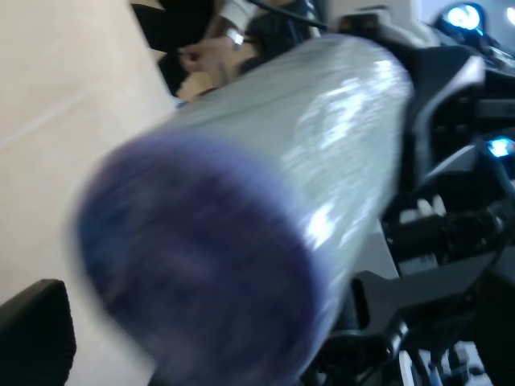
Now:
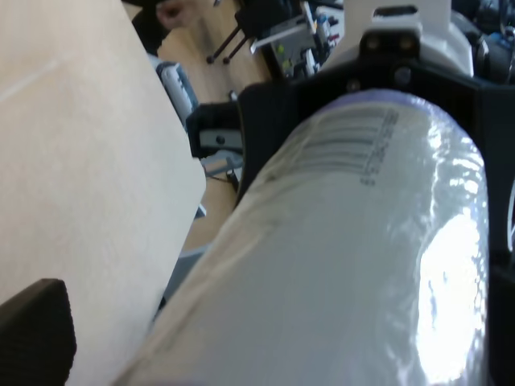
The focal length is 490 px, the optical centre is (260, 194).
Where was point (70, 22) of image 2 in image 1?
[99, 58]
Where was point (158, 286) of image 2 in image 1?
hidden
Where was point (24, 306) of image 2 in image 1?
on the gripper
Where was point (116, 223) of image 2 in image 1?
hidden
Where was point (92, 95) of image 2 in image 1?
[117, 123]
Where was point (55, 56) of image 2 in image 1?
[85, 87]
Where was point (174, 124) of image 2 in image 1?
hidden
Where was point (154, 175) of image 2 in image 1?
hidden
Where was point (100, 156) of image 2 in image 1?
hidden
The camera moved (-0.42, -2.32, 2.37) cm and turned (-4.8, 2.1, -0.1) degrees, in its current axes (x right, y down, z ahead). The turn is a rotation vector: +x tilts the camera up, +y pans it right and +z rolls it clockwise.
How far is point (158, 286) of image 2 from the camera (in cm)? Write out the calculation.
Same point in image 1: hidden, so can't triangulate
Depth by eye ≈ 54.7 cm
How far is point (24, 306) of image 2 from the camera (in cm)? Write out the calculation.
Same point in image 1: it moves with the camera, so can't triangulate
Depth by eye ≈ 10.0 cm
